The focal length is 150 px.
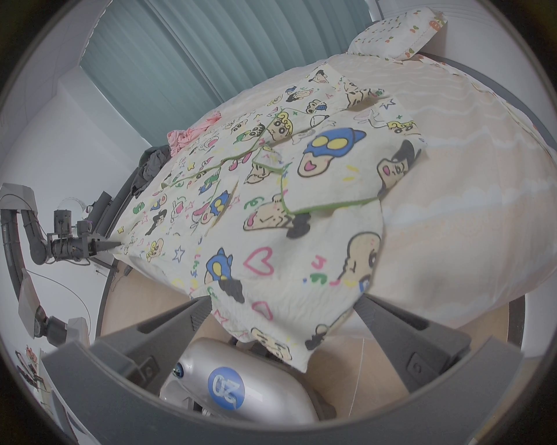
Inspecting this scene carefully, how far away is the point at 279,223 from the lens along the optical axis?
11.5cm

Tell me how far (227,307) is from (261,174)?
5.74 inches

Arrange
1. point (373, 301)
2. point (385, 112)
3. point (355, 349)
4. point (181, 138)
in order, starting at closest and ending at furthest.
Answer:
point (373, 301), point (385, 112), point (355, 349), point (181, 138)

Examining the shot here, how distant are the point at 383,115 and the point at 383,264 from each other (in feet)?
0.550

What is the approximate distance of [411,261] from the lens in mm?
74

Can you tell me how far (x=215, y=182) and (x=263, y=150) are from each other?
0.306 ft

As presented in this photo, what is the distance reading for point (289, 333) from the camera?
102mm

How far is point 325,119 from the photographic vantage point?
185 millimetres

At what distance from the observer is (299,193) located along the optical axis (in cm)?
11.1

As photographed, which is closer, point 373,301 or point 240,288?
point 373,301

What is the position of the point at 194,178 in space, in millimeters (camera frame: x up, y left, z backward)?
(92, 172, -279)

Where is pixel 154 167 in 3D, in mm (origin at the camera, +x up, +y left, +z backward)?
(297, 657, -630)

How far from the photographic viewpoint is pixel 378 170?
0.304ft

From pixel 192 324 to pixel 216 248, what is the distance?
0.082 m

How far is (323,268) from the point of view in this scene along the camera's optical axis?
91mm

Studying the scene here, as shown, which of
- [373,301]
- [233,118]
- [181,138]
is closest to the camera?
[373,301]

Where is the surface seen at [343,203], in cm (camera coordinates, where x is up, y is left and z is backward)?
(1.4, -4.5, -9.8)

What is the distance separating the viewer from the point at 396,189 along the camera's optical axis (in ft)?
0.314

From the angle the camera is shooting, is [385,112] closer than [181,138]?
Yes

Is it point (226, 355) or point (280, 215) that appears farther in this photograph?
point (226, 355)

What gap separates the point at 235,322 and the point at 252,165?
194mm

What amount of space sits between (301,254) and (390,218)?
6.8cm

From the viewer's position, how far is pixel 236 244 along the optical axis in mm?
128
